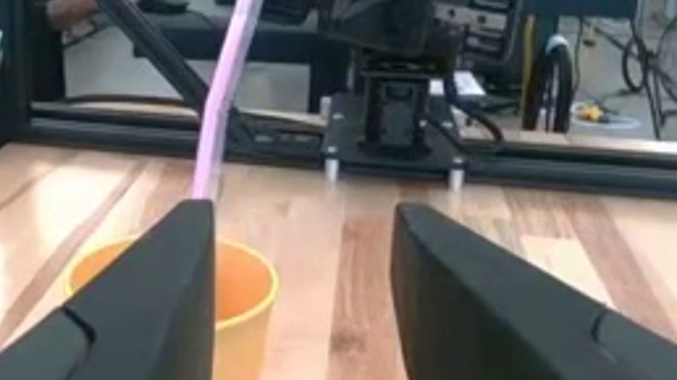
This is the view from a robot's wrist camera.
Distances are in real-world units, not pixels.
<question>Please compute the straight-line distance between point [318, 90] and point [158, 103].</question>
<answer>Roughly 32.0 cm in a straight line.</answer>
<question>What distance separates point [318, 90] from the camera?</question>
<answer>It's roughly 112.8 cm from the lens.</answer>
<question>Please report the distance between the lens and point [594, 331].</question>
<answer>The depth is 7.7 cm.</answer>
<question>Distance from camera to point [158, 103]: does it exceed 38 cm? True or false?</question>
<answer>true</answer>
